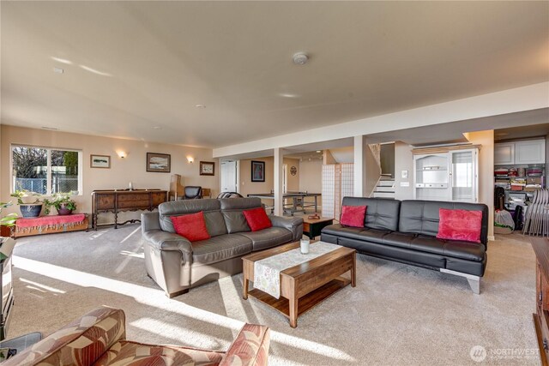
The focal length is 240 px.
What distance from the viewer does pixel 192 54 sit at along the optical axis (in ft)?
7.57

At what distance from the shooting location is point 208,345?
174 cm

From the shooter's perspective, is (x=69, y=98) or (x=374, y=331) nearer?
(x=374, y=331)

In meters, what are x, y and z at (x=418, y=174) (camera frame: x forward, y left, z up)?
(5.55, -3.33, 0.20)

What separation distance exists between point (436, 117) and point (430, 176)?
2.19 metres

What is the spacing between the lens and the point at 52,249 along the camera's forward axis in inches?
163

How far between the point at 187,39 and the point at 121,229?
18.0ft

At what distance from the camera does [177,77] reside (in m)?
2.81

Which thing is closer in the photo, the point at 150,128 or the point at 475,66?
the point at 475,66

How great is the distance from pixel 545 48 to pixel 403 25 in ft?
4.97

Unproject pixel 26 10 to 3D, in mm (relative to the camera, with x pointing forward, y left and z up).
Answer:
(1724, 1787, 1241)

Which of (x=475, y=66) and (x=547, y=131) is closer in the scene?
(x=475, y=66)

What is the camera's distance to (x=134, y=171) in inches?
270

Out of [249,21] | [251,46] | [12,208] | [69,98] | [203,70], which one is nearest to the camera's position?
[249,21]

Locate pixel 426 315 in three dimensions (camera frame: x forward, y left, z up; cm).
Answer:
(212, -135, -118)

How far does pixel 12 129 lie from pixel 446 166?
9510mm

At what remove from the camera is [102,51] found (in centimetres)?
226

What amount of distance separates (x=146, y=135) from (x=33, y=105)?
2.47 meters

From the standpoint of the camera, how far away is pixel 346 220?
3998 millimetres

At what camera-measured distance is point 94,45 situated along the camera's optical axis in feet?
7.07

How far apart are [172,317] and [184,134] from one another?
4.82m

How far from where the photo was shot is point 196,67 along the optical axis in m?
2.57

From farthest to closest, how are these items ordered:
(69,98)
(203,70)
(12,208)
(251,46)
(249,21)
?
1. (12,208)
2. (69,98)
3. (203,70)
4. (251,46)
5. (249,21)
